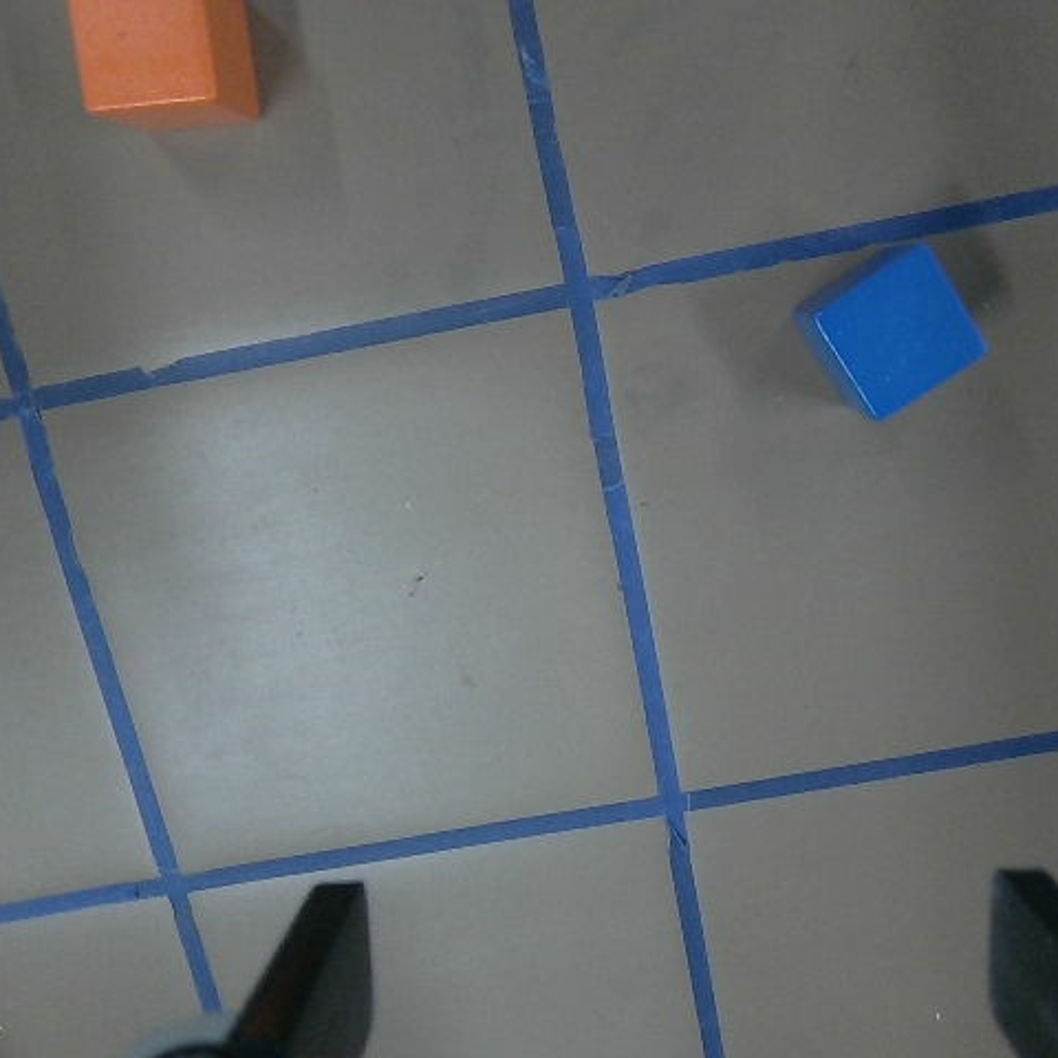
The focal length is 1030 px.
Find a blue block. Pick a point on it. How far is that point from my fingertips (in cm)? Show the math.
Where the fingertips would meet: pixel (672, 898), depth ≈ 16.0 cm
Blue block: pixel (889, 331), depth ≈ 38.3 cm
Forward = object depth - fingertip depth = 38.3 - 16.0 = 22.3 cm
Right of the fingertips ≈ 9.7 cm
Down from the fingertips ≈ -13.1 cm
Straight-line distance = √(forward² + right² + down²) = √(22.3² + 9.7² + (-13.1)²) = 27.6 cm
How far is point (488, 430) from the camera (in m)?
0.445
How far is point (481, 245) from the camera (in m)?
0.427
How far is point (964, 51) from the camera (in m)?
0.406
